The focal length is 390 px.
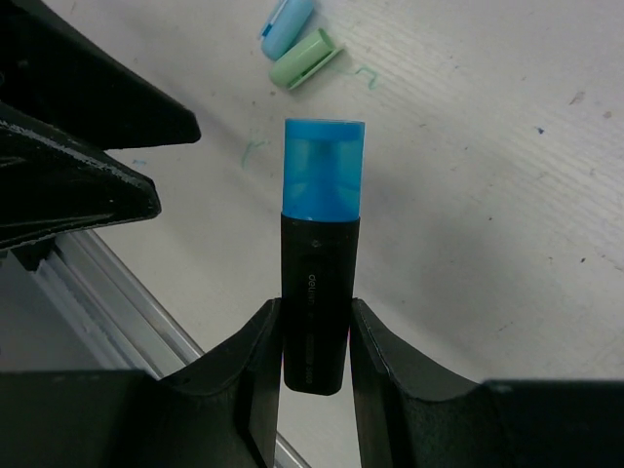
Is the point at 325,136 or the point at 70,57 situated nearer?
the point at 325,136

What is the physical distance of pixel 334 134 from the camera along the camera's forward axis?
0.378 feet

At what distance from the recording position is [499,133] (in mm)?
194

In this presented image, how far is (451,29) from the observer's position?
0.655 feet

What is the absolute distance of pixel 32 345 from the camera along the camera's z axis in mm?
388

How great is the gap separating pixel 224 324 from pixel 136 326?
0.295ft

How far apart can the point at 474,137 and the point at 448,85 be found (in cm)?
3.2

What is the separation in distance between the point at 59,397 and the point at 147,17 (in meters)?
0.338

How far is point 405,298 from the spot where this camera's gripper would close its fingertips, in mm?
89

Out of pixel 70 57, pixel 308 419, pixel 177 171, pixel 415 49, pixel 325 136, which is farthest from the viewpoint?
pixel 177 171

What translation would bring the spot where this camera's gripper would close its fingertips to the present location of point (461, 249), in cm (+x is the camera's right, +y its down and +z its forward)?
(7.8, -1.3, 5.6)

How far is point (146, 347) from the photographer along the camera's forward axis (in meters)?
0.313

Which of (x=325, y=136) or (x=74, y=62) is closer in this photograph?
(x=325, y=136)

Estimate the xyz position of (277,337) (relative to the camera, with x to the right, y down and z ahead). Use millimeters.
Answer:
(-11, 26, 101)

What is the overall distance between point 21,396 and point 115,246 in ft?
1.084

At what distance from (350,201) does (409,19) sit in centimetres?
14.3

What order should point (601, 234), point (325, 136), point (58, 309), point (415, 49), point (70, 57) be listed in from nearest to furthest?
point (325, 136), point (70, 57), point (601, 234), point (415, 49), point (58, 309)

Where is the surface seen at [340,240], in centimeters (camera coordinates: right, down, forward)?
(0.7, 0.0, 12.7)

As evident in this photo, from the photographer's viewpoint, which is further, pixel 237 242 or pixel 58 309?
pixel 58 309

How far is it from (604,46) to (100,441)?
0.230 m

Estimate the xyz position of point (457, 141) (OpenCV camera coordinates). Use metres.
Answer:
(0.073, -0.052, 0.203)

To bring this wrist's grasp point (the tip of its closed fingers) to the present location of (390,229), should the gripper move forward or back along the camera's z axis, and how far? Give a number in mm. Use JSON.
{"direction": "forward", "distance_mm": 73}

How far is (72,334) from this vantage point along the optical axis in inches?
13.93

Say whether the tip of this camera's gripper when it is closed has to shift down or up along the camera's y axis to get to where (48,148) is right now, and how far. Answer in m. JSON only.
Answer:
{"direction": "up", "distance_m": 0.043}

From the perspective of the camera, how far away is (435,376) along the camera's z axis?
0.242 ft

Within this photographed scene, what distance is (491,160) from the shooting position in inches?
7.73

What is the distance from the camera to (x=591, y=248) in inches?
7.09
